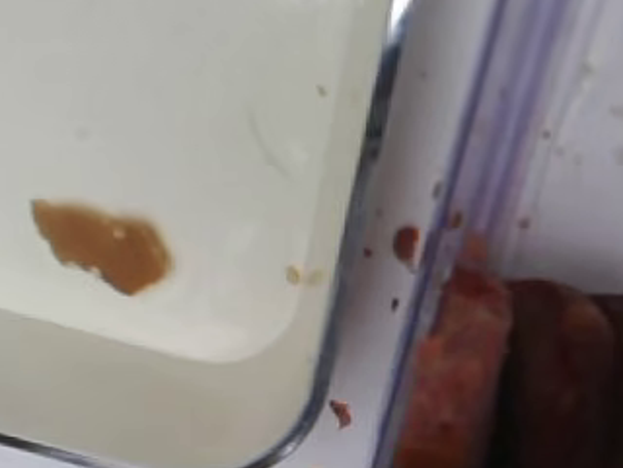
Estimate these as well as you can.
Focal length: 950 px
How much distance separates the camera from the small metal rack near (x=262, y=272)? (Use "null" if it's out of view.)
null
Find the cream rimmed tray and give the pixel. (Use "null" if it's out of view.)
(x=96, y=112)
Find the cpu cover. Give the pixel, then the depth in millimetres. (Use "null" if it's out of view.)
null
